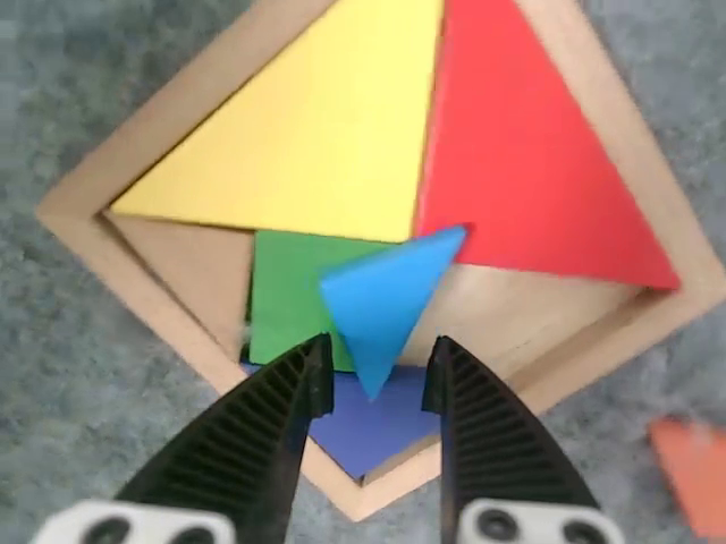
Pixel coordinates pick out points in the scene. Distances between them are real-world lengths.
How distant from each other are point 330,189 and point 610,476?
0.123 meters

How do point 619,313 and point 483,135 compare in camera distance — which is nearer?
point 483,135

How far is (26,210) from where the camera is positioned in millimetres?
127

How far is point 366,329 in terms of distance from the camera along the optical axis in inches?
4.87

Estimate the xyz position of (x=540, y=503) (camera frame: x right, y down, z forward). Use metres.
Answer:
(0.026, 0.036, 0.079)

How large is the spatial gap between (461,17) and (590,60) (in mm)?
30

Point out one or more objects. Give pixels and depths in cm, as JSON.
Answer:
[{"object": "green square", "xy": [285, 307], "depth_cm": 12.7}, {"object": "yellow triangle", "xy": [312, 126], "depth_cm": 11.3}, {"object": "red triangle", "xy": [528, 159], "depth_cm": 11.7}, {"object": "small blue triangle", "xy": [386, 299], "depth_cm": 12.0}, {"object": "square wooden tray", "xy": [85, 232], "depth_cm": 12.0}]

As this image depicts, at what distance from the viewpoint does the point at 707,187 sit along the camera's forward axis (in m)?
0.130

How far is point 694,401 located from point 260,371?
0.126 m

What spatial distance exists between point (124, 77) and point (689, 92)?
0.132 m

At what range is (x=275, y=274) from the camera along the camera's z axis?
12.4cm

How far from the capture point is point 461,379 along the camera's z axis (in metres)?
0.110

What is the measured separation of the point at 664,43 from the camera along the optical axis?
119 millimetres

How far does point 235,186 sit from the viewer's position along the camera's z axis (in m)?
0.117

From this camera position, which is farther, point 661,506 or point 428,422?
point 661,506

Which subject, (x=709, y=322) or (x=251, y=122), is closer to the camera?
(x=251, y=122)

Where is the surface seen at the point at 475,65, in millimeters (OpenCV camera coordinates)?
(22, -45, 110)

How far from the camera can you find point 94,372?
5.59 inches
